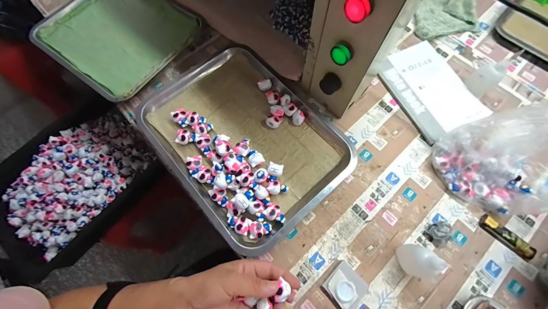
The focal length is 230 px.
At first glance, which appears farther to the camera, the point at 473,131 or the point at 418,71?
the point at 418,71

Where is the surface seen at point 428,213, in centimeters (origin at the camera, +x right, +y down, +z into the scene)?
(25.6, 9.7, 38.1)

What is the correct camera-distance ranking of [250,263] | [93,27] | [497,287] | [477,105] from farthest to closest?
[93,27]
[477,105]
[497,287]
[250,263]

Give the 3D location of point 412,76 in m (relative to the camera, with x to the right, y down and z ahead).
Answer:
(0.275, -0.155, 0.458)

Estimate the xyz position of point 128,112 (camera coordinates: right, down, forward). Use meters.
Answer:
(-0.280, -0.080, 0.443)

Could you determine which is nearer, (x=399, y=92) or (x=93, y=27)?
(x=399, y=92)

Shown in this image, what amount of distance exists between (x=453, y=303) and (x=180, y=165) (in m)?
0.474

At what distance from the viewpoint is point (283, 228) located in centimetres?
35.0

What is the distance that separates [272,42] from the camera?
1.582ft

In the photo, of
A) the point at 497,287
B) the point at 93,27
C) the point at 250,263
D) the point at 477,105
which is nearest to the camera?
the point at 250,263

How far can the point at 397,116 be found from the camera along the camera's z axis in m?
0.437

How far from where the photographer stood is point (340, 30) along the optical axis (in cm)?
29.5

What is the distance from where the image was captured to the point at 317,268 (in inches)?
13.81

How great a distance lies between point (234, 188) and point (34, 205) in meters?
0.527

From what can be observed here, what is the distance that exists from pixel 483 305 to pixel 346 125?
1.066ft

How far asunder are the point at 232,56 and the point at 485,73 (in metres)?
0.475

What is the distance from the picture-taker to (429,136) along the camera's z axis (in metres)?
0.416

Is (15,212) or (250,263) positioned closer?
(250,263)

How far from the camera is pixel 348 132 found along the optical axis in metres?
0.427

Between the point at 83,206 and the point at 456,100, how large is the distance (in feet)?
2.757

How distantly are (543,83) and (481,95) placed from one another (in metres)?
0.133

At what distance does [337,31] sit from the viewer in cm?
29.9

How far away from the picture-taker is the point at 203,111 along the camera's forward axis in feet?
1.443
